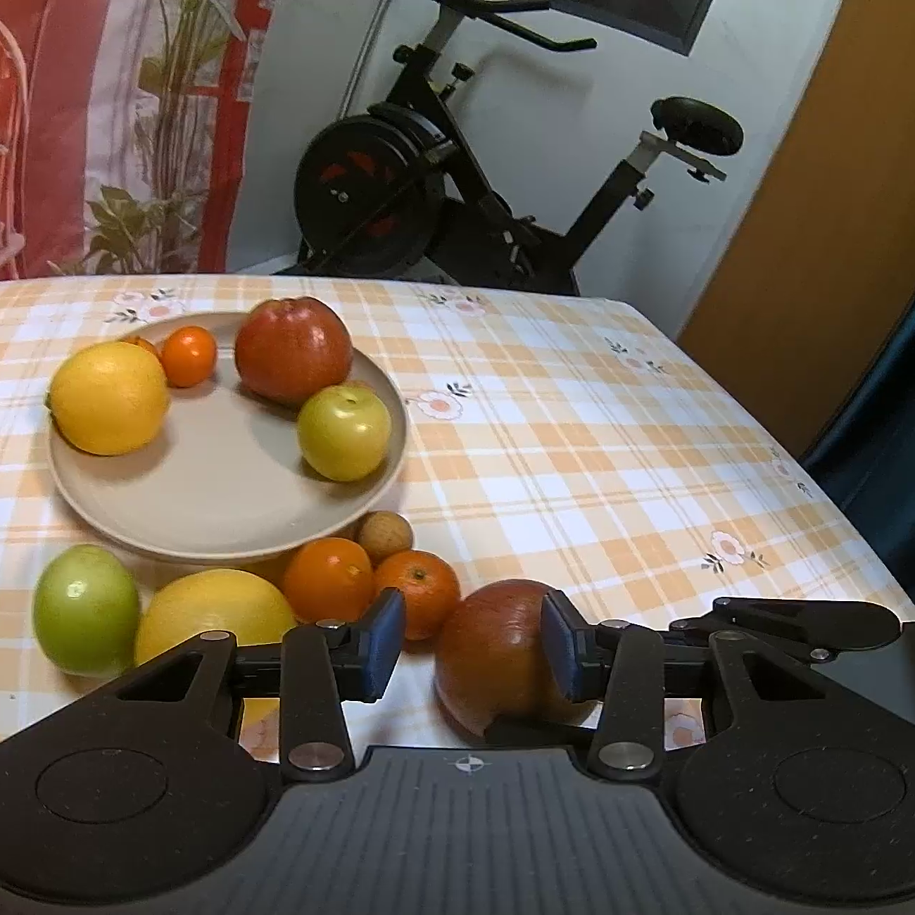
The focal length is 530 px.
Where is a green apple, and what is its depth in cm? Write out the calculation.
Location: (342, 424)
Edge pixels: (344, 384), (344, 481)
Size in the image = 481 - 384 = 97 px
True size ≈ 4.7 cm
Depth = focal length * true size / size in the image = 530 * 4.7 / 97 = 25.7 cm
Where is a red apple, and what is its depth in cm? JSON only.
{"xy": [291, 344], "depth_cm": 26.5}
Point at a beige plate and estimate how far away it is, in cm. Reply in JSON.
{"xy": [221, 487], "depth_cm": 23.9}
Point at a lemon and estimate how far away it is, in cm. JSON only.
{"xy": [108, 398], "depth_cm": 20.2}
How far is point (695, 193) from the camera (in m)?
1.120
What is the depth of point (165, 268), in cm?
76.4
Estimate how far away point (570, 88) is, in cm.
109.9
